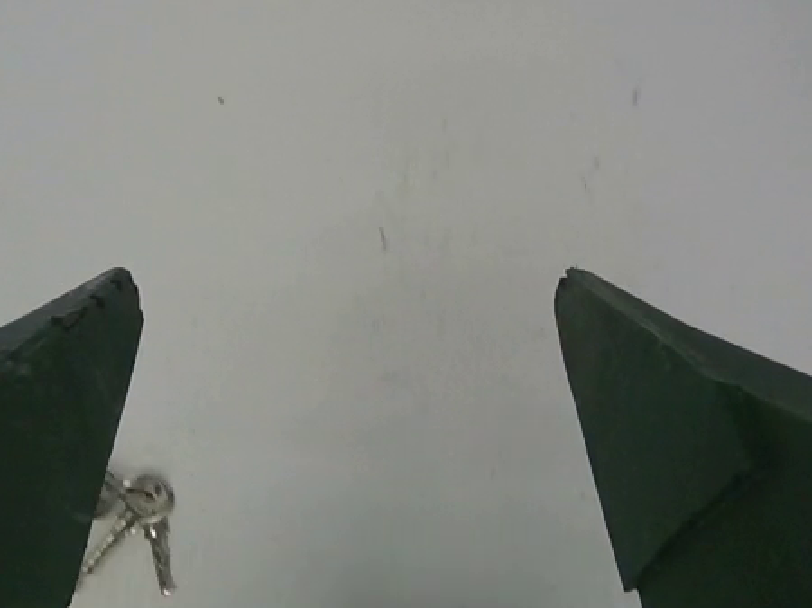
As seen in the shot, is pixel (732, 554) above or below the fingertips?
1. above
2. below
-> 2
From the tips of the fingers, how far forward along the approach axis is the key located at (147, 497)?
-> 0.011 m
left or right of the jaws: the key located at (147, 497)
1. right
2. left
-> 2
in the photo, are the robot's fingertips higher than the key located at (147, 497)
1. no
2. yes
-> 2
